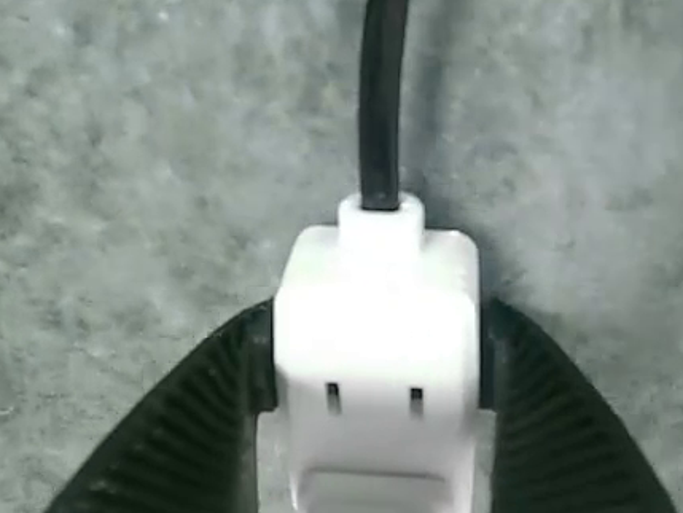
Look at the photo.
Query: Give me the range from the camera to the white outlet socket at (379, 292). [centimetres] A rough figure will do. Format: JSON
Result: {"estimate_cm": 10}
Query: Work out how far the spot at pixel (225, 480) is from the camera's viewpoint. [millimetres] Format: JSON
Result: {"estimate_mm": 92}
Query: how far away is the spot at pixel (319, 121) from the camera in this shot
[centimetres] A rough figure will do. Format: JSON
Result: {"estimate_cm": 10}
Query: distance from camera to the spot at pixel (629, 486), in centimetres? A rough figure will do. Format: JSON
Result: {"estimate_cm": 8}
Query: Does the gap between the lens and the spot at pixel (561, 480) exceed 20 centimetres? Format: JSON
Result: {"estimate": false}
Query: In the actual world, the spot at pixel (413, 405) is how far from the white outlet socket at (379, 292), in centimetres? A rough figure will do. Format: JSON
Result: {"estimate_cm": 2}
